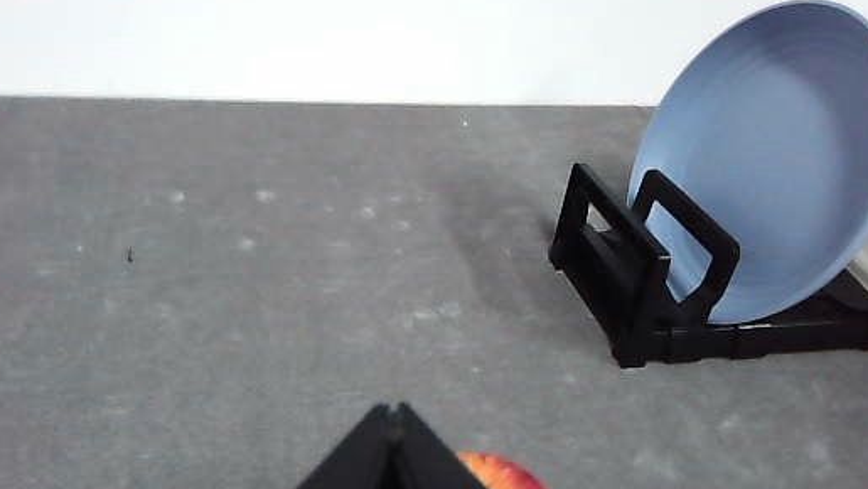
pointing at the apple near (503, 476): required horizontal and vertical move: Right: 1.6 inches, down: 3.7 inches
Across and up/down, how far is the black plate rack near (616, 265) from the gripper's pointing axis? Right: 5.5 inches, down: 3.6 inches
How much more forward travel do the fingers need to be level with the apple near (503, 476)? 5.1 inches
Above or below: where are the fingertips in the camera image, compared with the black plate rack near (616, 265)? Below
